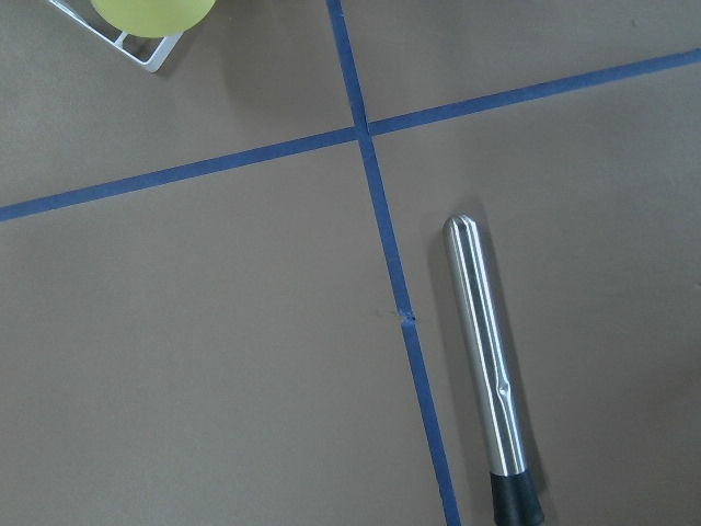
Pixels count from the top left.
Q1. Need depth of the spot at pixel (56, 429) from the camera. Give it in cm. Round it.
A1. Estimated at 36 centimetres.

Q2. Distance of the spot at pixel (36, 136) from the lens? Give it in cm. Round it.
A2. I'd estimate 37 centimetres.

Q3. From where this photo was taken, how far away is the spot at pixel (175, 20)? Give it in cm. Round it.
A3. Depth: 29 centimetres.

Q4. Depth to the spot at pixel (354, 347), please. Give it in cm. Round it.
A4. It's 36 centimetres away.

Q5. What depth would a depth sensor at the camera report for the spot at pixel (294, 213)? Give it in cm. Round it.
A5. I'd estimate 36 centimetres.

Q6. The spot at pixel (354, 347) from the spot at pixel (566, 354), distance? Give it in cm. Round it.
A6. It's about 15 centimetres.

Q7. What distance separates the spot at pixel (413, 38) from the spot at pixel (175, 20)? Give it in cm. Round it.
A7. Around 16 centimetres, point to point.

